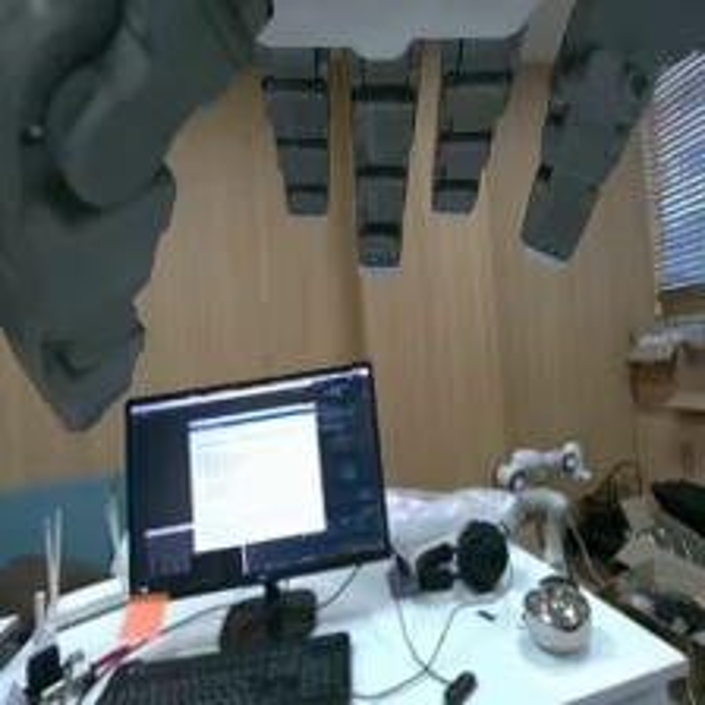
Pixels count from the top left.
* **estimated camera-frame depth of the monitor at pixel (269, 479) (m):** 0.93
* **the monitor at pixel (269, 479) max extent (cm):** 54
